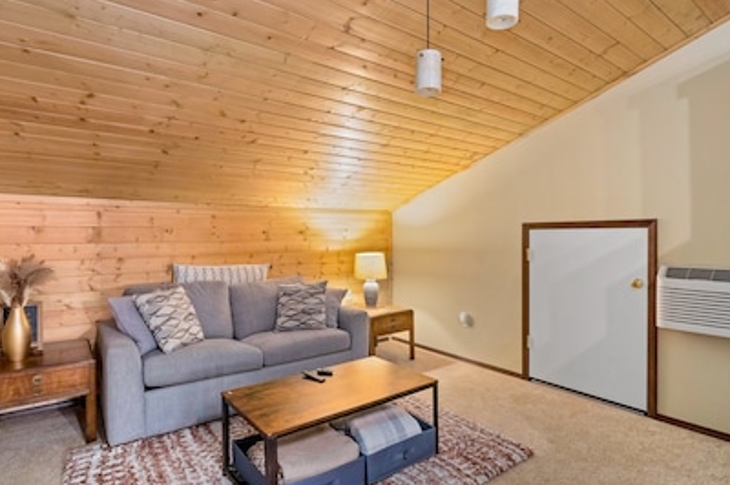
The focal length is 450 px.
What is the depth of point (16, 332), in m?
2.580
